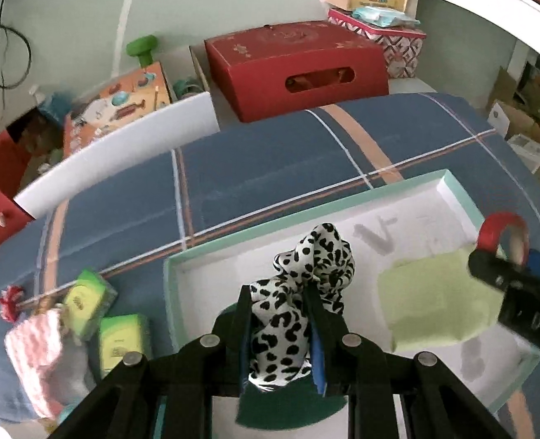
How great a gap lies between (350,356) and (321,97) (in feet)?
1.530

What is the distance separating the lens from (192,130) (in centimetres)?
36.6

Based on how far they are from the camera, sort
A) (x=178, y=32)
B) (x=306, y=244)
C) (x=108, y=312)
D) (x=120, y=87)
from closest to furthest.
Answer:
(x=306, y=244) → (x=108, y=312) → (x=120, y=87) → (x=178, y=32)

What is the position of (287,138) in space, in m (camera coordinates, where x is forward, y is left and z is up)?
(0.314, -0.022, 0.104)

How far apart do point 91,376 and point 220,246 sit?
192 millimetres

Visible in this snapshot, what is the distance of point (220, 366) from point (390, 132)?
342 mm

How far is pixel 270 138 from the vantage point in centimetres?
31.7

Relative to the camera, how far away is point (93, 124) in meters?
0.365

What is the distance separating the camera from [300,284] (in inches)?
4.63

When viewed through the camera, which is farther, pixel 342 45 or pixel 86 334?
pixel 342 45

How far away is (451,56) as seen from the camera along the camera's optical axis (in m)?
0.750

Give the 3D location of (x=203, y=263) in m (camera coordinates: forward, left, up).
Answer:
(0.219, 0.059, -0.039)

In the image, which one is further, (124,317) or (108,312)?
(108,312)

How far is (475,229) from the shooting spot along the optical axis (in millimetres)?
201

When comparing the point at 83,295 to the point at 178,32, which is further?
the point at 178,32

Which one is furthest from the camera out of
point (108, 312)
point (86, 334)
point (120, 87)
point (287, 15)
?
point (287, 15)

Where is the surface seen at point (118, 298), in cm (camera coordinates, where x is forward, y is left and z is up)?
(21.5, 15.4, -7.8)

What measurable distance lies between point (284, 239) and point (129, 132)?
28.4 centimetres

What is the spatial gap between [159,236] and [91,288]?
0.093 m

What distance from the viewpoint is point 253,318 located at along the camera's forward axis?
9.6 centimetres

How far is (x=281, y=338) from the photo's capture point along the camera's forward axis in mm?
90

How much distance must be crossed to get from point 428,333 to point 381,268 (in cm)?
7.3

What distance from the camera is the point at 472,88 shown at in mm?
935
